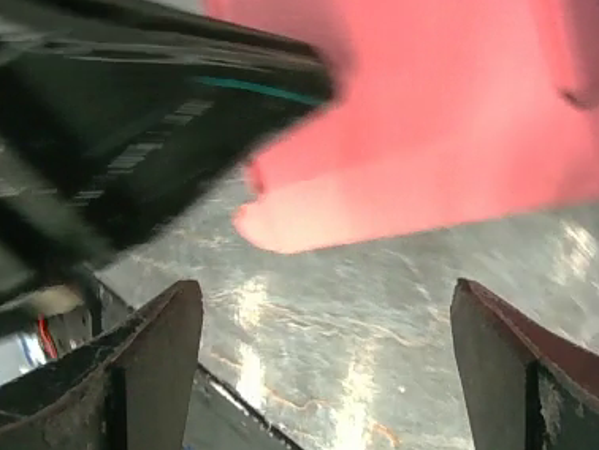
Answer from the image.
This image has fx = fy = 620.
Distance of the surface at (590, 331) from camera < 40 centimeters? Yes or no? Yes
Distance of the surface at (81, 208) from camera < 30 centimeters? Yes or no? Yes
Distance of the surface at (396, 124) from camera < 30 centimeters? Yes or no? Yes
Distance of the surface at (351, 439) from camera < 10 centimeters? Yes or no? No
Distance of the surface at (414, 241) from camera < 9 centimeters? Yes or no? No
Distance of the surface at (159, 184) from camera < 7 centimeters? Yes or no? No
